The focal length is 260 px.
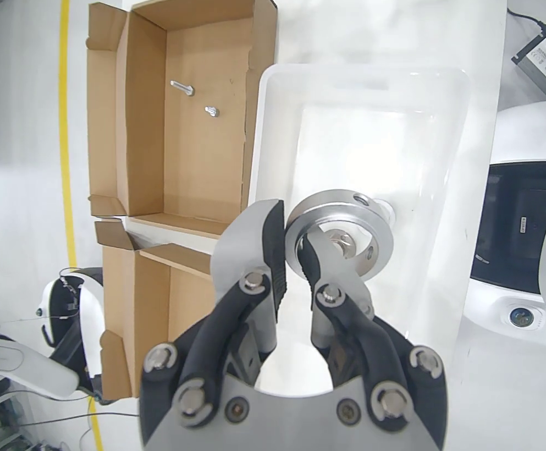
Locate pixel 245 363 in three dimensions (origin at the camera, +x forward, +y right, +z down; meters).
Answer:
(0.083, -0.009, 0.044)

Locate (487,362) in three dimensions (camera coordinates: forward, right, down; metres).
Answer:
(0.861, 0.779, 0.502)

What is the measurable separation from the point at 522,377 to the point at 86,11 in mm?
2835

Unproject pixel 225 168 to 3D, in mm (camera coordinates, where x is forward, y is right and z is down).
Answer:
(424, -75, -91)

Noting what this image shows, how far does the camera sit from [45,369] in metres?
1.213

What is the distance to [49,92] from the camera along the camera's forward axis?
1.768 meters

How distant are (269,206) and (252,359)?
64 mm

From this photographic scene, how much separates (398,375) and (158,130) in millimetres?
498

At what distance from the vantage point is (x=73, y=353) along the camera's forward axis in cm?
138.1

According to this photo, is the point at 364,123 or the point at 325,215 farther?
the point at 364,123

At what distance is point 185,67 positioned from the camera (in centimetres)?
42.8

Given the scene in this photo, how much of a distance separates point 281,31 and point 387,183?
255mm

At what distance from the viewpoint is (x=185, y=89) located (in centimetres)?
41.5

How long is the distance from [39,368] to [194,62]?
4.990 ft

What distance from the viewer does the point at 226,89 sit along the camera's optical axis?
402mm

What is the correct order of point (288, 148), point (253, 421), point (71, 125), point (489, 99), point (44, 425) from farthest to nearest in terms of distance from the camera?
point (44, 425) > point (71, 125) > point (288, 148) > point (489, 99) > point (253, 421)

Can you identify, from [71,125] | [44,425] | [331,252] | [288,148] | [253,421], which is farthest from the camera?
[44,425]

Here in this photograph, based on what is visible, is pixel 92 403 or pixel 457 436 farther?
pixel 92 403

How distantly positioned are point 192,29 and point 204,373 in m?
0.502

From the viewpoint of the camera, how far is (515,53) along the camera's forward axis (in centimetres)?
68.6

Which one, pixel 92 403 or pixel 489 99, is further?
pixel 92 403

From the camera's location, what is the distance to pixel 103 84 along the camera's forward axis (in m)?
0.558

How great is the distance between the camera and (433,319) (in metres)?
0.318
